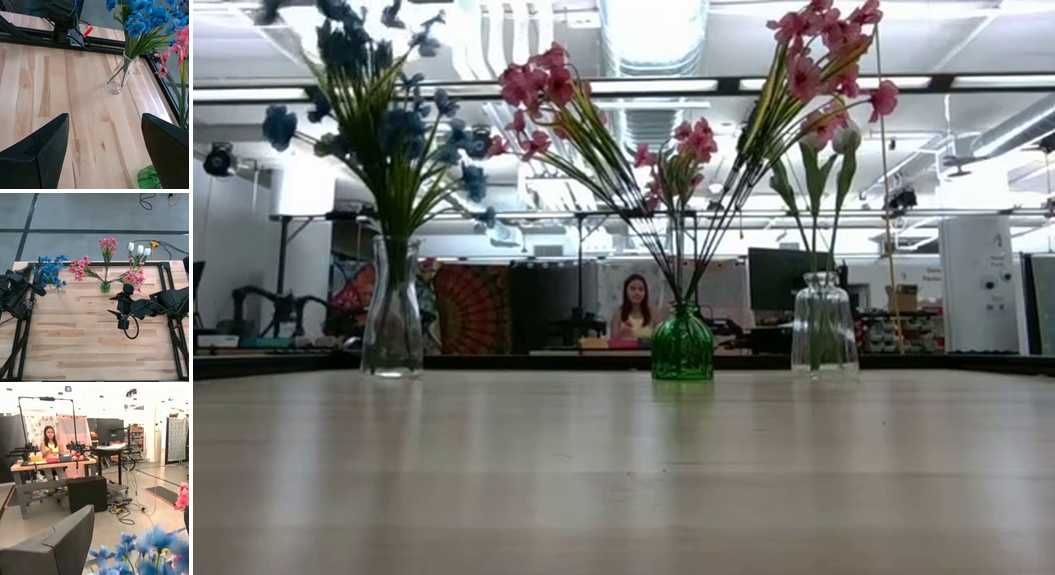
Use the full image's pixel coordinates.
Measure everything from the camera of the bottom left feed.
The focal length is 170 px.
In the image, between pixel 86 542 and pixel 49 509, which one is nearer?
pixel 86 542

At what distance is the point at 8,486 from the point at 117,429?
124.17 inches

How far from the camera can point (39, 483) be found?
285.0 centimetres

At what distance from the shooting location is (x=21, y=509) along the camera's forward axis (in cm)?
293.8

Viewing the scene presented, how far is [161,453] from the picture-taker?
5.743 m

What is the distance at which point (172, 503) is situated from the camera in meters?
2.911

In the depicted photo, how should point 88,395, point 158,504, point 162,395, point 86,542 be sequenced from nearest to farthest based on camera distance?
point 86,542 → point 158,504 → point 88,395 → point 162,395

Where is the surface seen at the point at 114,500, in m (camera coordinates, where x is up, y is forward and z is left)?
(-0.379, 3.258, -0.396)

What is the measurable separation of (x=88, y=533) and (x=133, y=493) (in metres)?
3.542

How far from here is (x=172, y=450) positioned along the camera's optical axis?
5.411 metres

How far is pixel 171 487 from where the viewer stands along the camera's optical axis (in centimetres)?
363.5

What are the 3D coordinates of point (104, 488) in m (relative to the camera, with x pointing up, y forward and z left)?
(-0.132, 2.773, -0.167)

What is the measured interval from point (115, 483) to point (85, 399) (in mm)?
2202

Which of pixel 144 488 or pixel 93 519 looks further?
pixel 144 488

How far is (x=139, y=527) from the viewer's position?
2299 mm

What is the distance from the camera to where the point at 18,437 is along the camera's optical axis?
4.560m

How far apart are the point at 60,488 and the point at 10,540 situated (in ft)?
3.578
